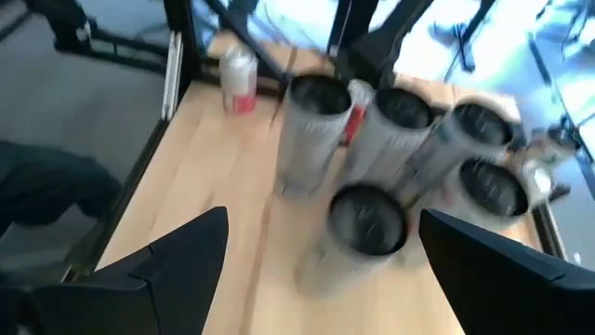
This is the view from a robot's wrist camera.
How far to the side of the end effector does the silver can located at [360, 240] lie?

Right: 3.0 centimeters.

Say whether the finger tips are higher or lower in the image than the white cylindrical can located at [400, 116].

Lower.

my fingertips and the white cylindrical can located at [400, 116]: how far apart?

16.3 centimeters.

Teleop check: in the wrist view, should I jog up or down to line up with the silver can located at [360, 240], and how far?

Down: 7.0 centimeters.

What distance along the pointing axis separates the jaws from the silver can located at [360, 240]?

8.8 centimeters.

